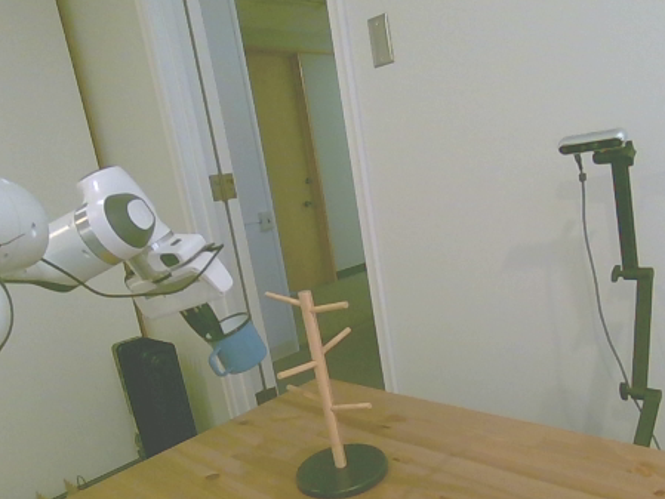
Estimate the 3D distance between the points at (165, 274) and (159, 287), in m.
0.048
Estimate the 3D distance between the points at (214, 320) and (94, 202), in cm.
28.4
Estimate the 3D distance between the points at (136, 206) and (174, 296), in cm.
18.3
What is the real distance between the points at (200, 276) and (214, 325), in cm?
12.0
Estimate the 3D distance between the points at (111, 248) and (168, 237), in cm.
12.7
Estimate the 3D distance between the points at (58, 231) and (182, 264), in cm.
17.6
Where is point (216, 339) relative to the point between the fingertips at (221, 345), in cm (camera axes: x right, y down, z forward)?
-0.1, -1.2, -2.1
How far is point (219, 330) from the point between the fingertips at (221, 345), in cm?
3.0
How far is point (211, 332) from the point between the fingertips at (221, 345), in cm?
3.9
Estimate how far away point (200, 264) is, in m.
0.935
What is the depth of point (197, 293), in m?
0.973
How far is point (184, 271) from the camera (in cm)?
94.7
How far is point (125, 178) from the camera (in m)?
0.909
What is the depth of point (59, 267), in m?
0.833
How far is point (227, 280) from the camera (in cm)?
96.7
